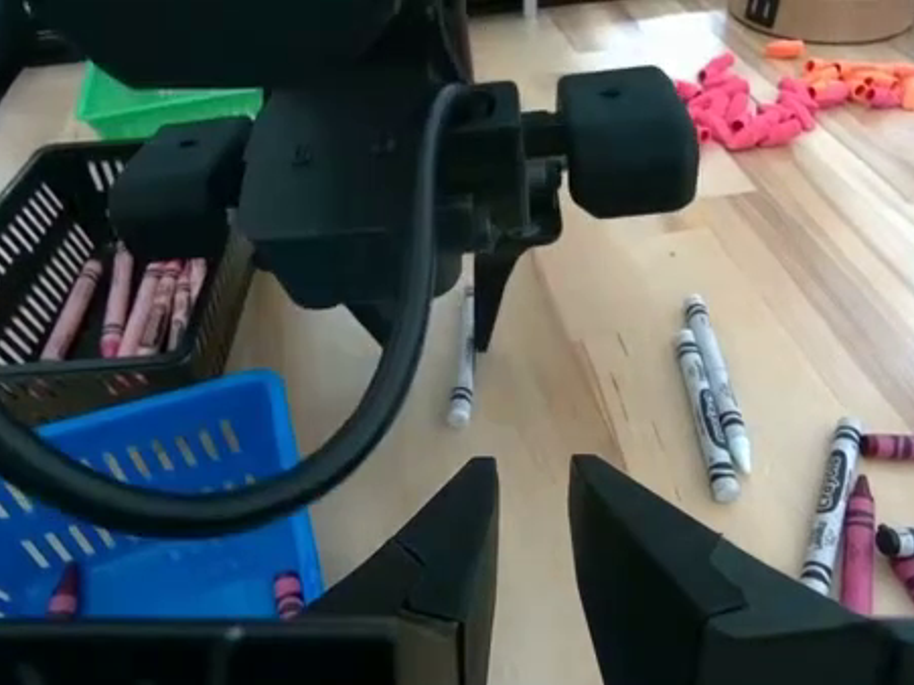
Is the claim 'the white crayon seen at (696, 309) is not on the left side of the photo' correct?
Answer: yes
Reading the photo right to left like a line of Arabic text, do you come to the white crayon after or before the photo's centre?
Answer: before
